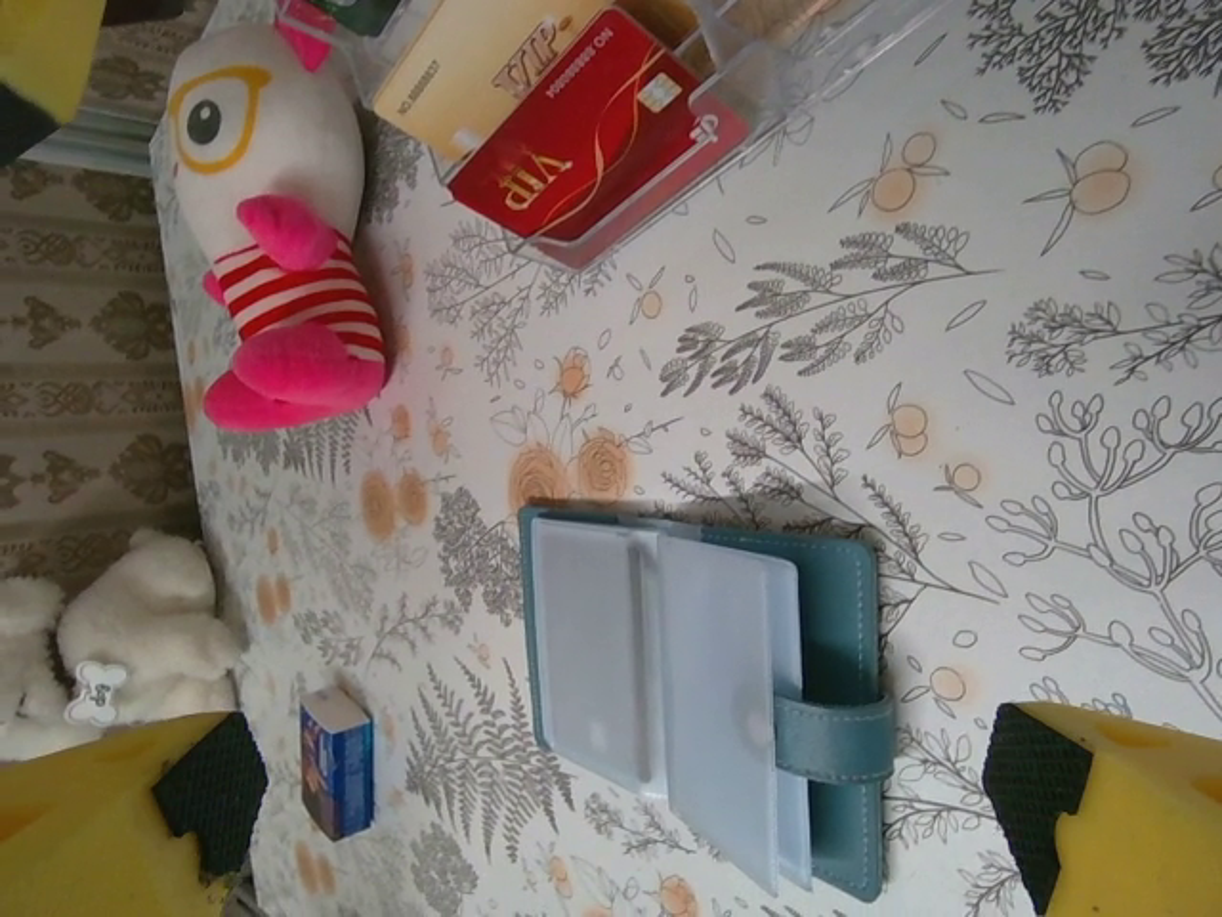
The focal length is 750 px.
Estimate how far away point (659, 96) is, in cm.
20.7
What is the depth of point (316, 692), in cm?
47.1
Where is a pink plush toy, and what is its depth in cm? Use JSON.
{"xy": [287, 247], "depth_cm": 33.4}
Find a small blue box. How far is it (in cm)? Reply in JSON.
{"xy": [340, 765], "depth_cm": 43.7}
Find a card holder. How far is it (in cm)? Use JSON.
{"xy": [850, 593], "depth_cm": 20.4}
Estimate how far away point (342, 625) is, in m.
0.468
